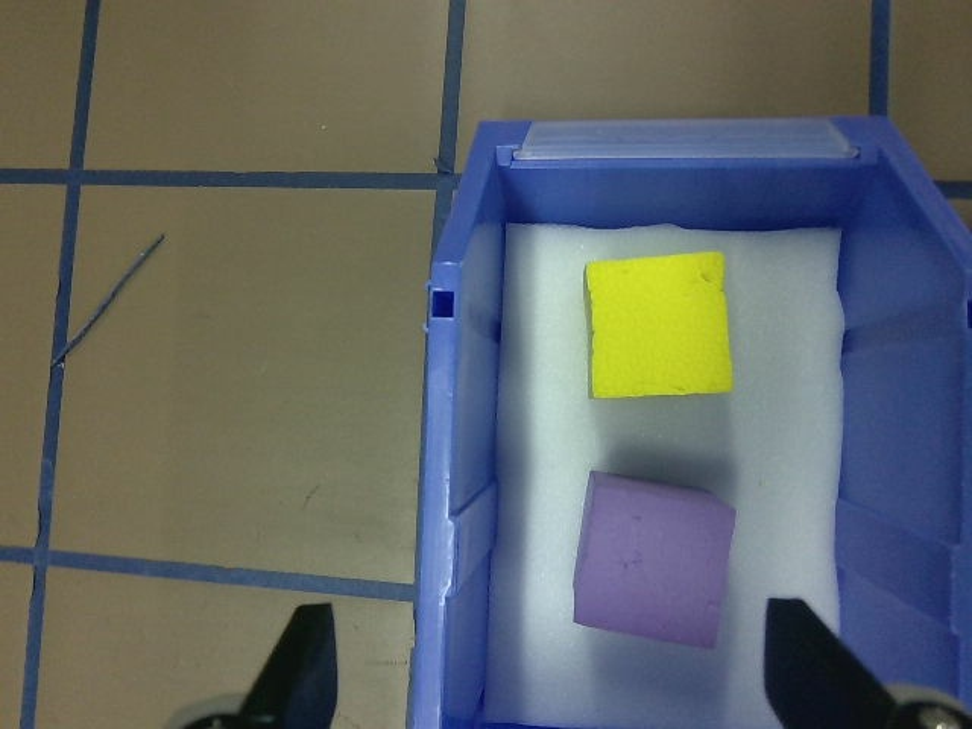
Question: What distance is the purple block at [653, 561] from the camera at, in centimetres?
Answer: Approximately 29.1 centimetres.

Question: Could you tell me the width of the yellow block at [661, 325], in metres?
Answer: Approximately 0.057 metres.

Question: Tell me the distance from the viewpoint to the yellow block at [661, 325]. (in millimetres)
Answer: Approximately 294 millimetres.

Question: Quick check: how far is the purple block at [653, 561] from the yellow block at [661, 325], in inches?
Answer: Approximately 3.9 inches.

